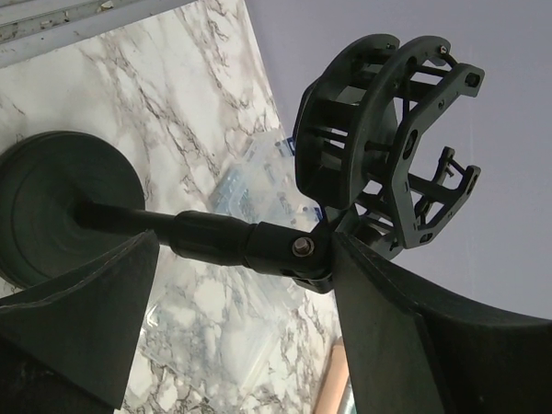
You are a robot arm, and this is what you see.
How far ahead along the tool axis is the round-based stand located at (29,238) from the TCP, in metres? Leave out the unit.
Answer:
0.036
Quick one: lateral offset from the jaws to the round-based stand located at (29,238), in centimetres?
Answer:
left 13.0
